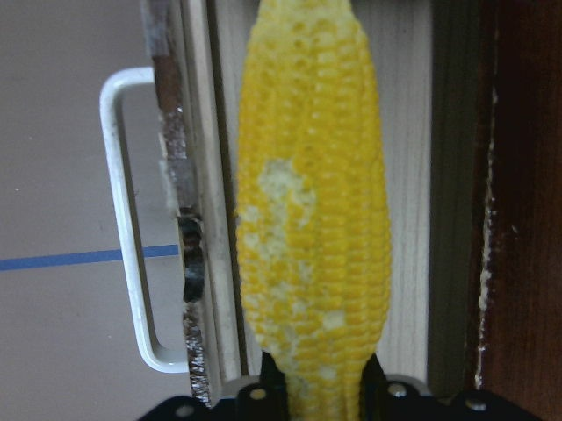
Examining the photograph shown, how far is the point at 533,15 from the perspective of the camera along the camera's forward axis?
0.504ft

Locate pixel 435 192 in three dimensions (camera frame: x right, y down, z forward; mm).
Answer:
(96, -12, 258)

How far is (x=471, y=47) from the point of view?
0.16m

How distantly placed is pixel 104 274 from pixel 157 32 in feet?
0.88

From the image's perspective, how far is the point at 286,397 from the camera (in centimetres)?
12.3

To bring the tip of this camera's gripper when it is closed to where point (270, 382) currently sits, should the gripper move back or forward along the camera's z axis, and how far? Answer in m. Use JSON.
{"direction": "back", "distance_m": 0.040}

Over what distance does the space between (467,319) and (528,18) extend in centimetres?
12.9

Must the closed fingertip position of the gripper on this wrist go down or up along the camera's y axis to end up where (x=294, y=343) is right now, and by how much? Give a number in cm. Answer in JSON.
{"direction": "up", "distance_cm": 1.9}

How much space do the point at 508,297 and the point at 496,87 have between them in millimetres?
92

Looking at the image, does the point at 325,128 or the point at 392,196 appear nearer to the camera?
the point at 325,128

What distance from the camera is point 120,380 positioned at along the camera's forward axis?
0.39 m

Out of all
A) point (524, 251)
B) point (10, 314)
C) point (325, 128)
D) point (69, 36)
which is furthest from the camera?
point (10, 314)

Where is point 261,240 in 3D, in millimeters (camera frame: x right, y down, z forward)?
(-6, 8, 117)

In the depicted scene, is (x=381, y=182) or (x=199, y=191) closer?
(x=381, y=182)

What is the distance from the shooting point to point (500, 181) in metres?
0.17

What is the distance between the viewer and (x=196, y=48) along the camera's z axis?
18.8 cm

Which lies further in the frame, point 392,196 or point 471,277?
point 392,196

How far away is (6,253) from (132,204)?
0.698 feet

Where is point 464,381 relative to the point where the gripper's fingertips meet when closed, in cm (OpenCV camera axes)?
(7.6, 2.5, 3.8)

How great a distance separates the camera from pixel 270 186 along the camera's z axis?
11.3 centimetres

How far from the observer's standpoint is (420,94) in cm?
24.1

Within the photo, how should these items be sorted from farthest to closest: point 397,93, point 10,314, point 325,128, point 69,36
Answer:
point 10,314 > point 69,36 > point 397,93 > point 325,128

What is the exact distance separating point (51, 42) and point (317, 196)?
1.008 feet

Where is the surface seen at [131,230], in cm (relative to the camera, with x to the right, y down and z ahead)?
(-7.9, 0.9, 21.2)

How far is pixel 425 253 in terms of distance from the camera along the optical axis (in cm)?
26.9

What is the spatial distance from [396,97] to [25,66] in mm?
283

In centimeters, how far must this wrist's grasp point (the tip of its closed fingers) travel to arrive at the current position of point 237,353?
8.4
